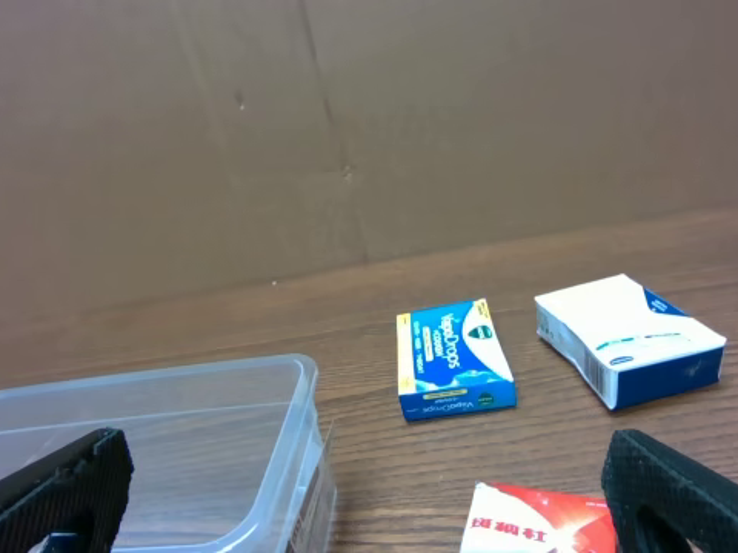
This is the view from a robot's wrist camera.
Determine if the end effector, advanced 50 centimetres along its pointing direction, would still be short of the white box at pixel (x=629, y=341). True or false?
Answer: False
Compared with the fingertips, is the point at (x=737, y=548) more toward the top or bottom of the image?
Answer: Bottom
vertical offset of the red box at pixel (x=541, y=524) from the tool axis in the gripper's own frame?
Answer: Down 14.0 centimetres
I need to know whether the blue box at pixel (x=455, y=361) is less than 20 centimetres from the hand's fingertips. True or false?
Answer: False
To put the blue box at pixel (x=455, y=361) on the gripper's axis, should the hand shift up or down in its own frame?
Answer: Down
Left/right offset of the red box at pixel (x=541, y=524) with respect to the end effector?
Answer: Right 8.8 centimetres
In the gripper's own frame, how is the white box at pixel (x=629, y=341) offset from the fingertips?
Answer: Right 18.0 centimetres, down 10.9 centimetres and forward 21.5 centimetres
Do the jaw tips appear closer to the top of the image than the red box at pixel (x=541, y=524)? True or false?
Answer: True
